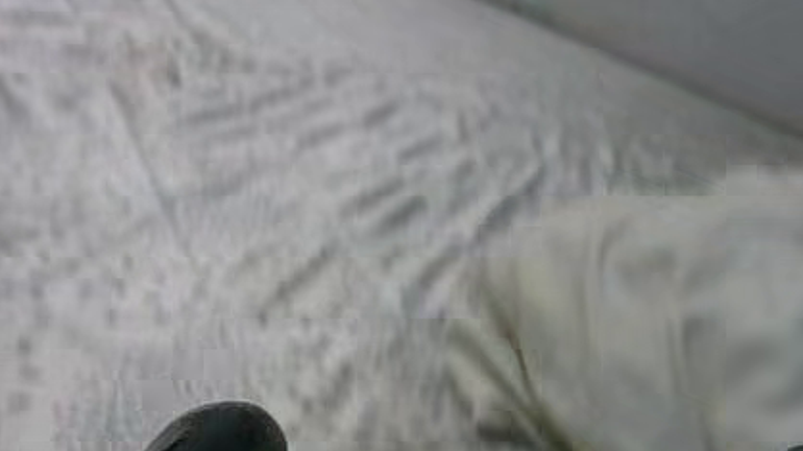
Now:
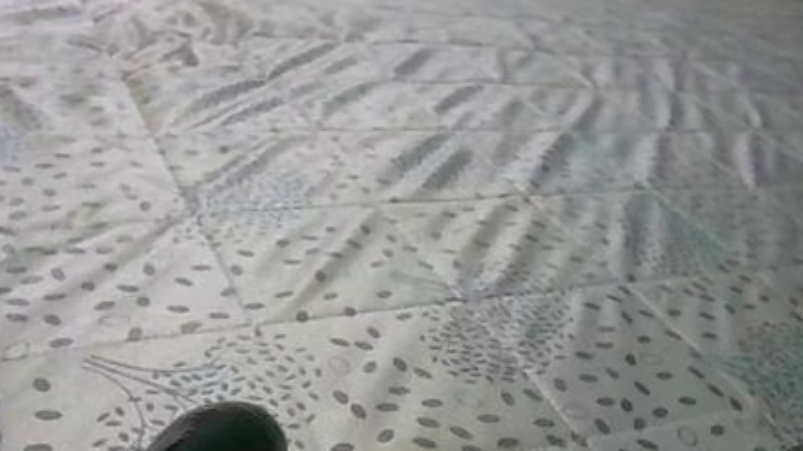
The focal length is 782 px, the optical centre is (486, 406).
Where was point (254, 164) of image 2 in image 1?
[229, 182]
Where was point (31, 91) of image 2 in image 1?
[24, 87]
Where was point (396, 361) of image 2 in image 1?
[344, 367]
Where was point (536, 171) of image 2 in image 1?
[482, 225]
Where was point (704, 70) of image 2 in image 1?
[640, 154]
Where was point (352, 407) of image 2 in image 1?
[301, 401]
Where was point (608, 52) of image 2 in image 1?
[556, 125]
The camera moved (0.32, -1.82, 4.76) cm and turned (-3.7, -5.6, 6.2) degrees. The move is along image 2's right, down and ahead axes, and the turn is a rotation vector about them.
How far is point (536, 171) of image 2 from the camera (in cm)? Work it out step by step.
Match in image 1: (482, 225)
Lens distortion: small
Without the rotation = (482, 225) rotated by (3.7, 5.6, -6.2) degrees = (536, 168)
Parallax in y = 168 − 171 = -3 px, too small to triangulate
Depth by eye ≈ 51.0 cm
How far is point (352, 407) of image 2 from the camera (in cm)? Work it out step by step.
Match in image 1: (301, 401)
Lens distortion: small
Without the rotation = (301, 401) rotated by (3.7, 5.6, -6.2) degrees = (378, 367)
Parallax in y = 367 − 407 = -40 px
Pixels from centre = 367 − 406 = -39 px
Depth = (focal length × move down − pixels from centre × move ahead) / parallax = (782 × (-1.82) − (-39) × 4.76) / (-40) = (-1423.24 − (-185.64)) / (-40) = -1237.6 / (-40) = 30.9 cm
